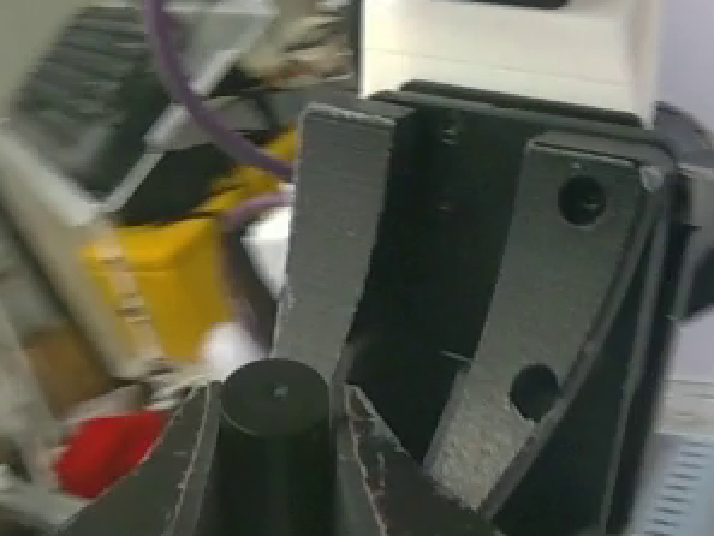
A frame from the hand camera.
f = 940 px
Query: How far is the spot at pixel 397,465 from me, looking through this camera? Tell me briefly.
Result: It's about 107 mm away.
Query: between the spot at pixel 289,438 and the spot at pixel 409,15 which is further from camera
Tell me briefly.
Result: That's the spot at pixel 409,15.
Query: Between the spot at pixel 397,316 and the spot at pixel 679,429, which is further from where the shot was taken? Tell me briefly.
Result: The farther one is the spot at pixel 679,429.
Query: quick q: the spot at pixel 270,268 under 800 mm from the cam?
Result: Yes
